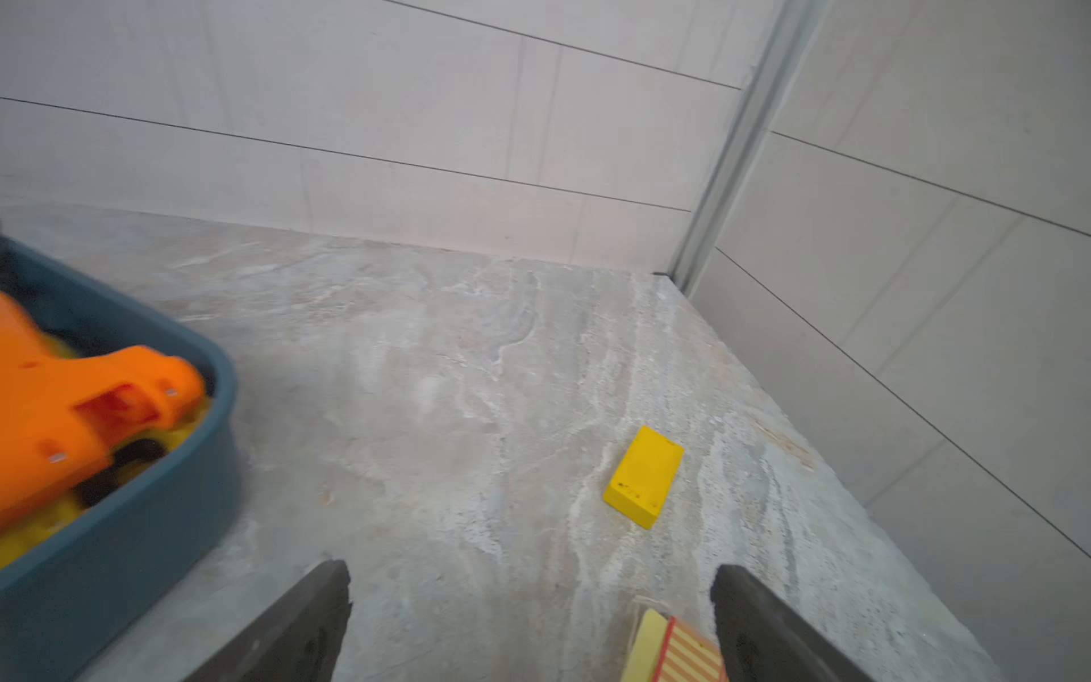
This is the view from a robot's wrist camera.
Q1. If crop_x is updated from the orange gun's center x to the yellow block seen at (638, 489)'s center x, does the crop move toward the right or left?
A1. right

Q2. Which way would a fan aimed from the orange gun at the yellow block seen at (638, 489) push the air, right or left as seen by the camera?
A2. right

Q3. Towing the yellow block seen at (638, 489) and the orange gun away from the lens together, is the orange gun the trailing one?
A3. yes

